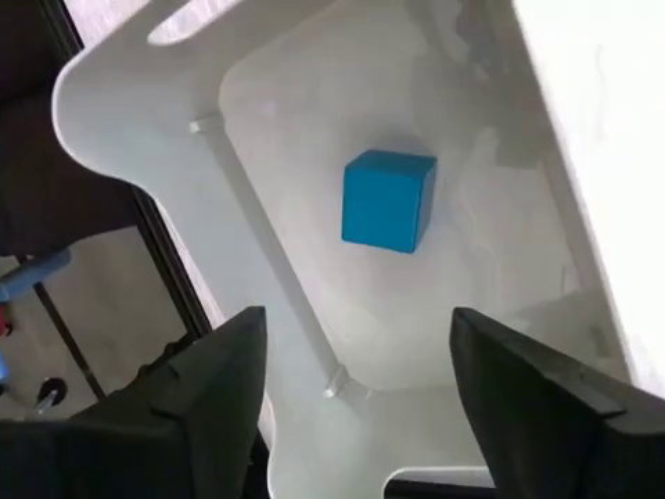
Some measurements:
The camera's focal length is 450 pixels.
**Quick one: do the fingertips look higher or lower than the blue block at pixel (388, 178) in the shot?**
Lower

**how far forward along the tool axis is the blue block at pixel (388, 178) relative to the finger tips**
About 64 millimeters

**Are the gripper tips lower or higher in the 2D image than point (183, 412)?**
Higher

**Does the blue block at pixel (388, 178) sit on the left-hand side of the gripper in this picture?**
Nope

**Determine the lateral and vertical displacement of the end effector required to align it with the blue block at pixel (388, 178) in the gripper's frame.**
Right: 13 millimeters, up: 23 millimeters

